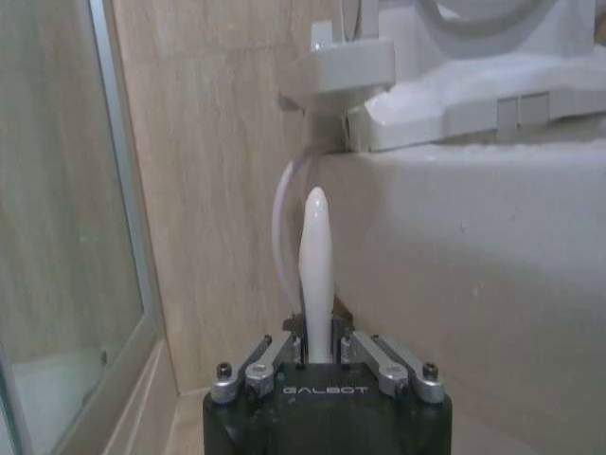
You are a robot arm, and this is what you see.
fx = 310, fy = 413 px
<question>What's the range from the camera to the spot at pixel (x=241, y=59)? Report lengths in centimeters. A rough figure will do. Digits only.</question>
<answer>68</answer>
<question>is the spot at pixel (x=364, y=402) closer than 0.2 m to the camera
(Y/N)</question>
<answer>Y</answer>
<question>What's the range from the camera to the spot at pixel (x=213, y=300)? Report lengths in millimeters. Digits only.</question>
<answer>715</answer>
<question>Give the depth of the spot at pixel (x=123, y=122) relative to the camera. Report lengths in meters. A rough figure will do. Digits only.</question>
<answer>0.62</answer>
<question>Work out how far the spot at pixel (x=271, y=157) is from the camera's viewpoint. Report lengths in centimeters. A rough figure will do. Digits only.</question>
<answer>71</answer>
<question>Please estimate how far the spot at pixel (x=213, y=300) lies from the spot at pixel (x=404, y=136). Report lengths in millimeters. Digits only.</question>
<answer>531</answer>
